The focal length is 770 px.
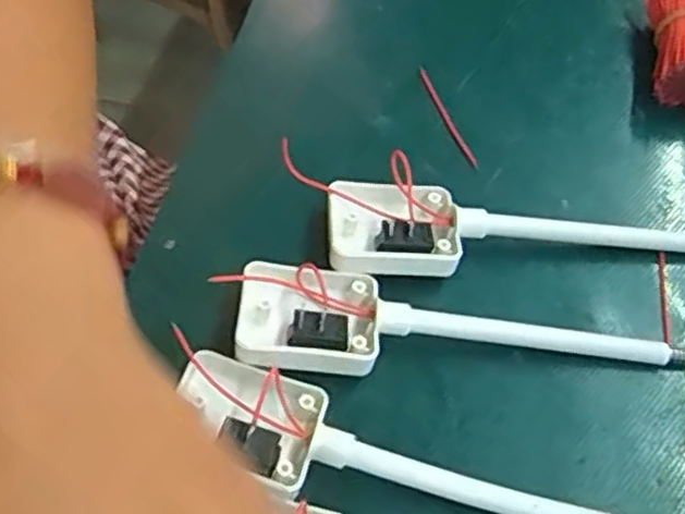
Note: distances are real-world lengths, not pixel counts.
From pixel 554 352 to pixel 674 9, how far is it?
0.175 metres

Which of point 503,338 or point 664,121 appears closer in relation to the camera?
point 503,338

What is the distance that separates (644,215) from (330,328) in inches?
5.37

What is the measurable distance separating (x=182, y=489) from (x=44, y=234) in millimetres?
68

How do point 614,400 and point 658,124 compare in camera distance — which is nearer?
point 614,400

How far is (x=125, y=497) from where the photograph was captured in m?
0.152

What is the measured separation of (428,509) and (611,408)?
0.075m

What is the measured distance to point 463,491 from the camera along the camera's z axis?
0.241 meters

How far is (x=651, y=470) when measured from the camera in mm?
257

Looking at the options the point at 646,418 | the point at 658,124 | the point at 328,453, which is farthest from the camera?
the point at 658,124

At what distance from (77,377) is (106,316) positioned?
21 mm

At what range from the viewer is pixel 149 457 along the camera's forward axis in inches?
6.31

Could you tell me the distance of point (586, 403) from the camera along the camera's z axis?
0.267 metres

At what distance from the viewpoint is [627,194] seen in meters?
0.307

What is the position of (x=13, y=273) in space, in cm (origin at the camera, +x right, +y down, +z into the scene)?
(-7.4, 0.4, 17.3)

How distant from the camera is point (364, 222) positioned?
29.0 centimetres

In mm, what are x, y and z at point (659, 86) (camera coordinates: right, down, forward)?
(136, -73, 331)

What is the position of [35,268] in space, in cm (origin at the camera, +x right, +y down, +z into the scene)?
(-7.0, 0.3, 17.7)

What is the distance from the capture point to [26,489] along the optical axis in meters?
0.147

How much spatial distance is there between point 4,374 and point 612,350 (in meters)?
0.201

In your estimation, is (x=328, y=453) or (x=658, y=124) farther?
(x=658, y=124)

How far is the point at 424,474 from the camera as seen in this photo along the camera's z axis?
0.242 metres

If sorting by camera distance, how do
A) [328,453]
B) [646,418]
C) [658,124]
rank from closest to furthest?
1. [328,453]
2. [646,418]
3. [658,124]
